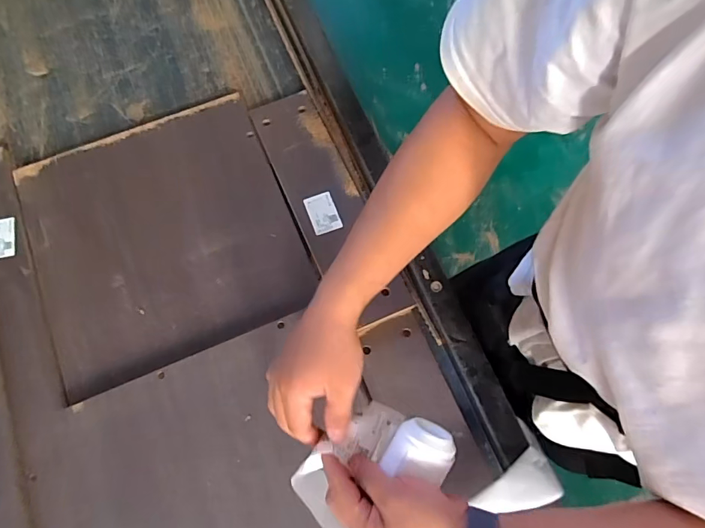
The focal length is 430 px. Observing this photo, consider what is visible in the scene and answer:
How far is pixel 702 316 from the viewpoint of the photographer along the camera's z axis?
0.233m

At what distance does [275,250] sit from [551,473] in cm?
45.0

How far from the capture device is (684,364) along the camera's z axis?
26.1 cm

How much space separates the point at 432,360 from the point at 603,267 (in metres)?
0.325

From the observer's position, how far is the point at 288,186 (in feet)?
2.072

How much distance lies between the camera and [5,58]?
68.7 cm

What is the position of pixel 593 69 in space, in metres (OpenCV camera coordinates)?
(0.125, -0.102, 0.240)

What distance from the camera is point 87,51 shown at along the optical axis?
2.303ft

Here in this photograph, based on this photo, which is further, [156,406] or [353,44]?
[353,44]

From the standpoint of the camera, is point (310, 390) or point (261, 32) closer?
point (310, 390)

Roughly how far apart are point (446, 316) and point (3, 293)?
2.018ft

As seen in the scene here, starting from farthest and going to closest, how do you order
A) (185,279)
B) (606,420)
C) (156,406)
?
1. (185,279)
2. (156,406)
3. (606,420)

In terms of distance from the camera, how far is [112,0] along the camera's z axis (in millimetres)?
732

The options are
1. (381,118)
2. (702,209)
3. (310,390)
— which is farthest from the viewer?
(381,118)

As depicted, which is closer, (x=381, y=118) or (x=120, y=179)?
(x=120, y=179)

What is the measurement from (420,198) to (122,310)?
1.439ft

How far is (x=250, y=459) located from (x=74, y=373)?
264mm

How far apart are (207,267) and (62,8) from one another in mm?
558

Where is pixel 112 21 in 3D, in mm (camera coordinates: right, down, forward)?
(-421, -423, 725)

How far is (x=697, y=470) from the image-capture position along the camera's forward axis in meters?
0.283

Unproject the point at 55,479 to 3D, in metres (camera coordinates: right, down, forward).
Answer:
(-0.376, 0.273, 0.505)

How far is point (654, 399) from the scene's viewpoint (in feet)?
0.980

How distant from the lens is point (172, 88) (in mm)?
696
